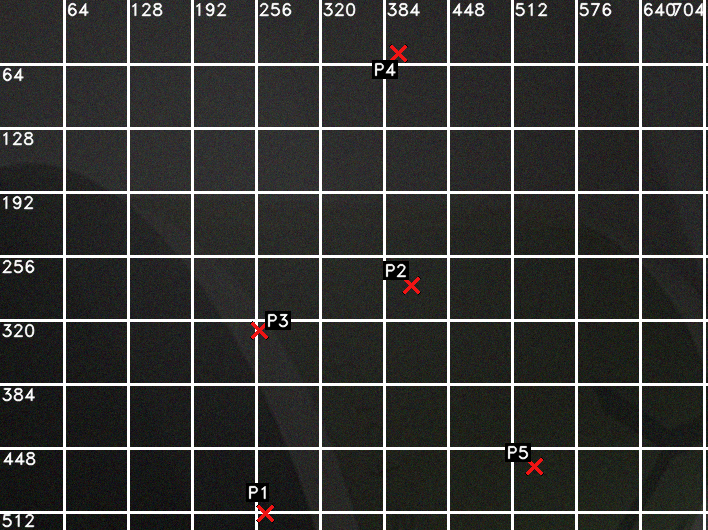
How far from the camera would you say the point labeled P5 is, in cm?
11.1 cm.
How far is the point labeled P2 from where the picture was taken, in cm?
11.4 cm.
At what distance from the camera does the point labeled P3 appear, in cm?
9.3 cm.
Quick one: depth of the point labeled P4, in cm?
20.3 cm.
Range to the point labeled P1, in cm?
8.4 cm.
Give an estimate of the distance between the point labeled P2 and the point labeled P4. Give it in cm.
9.8 cm.
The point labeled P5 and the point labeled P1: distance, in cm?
3.8 cm.
